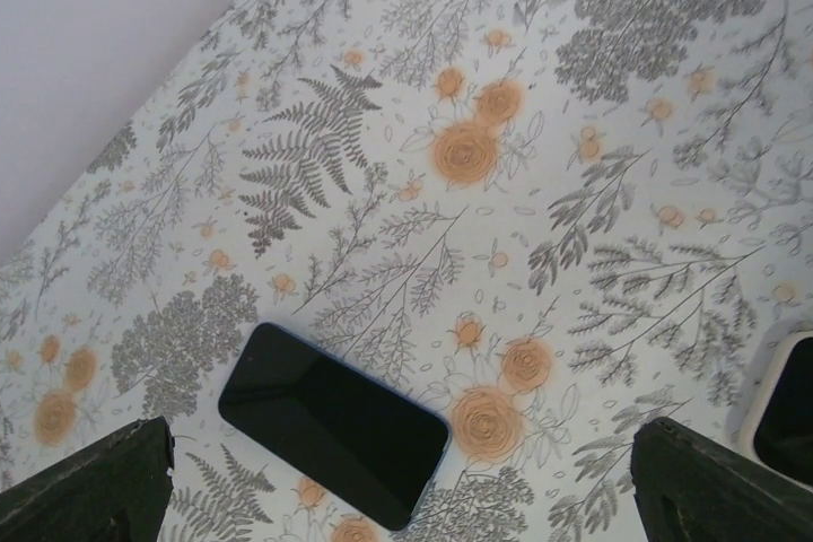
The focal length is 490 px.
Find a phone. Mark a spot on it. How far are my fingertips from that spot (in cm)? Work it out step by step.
Where the fingertips would meet: at (400, 446), depth ≈ 9.5 cm
Phone: at (358, 437), depth ≈ 29.6 cm
Forward = object depth - fingertip depth = 29.6 - 9.5 = 20.1 cm
Right of the fingertips ≈ -2.2 cm
Down from the fingertips ≈ 6.7 cm
Distance = √(forward² + right² + down²) = √(20.1² + (-2.2)² + 6.7²) = 21.3 cm
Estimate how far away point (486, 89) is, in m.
0.333
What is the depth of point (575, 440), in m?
0.267
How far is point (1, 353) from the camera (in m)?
0.402
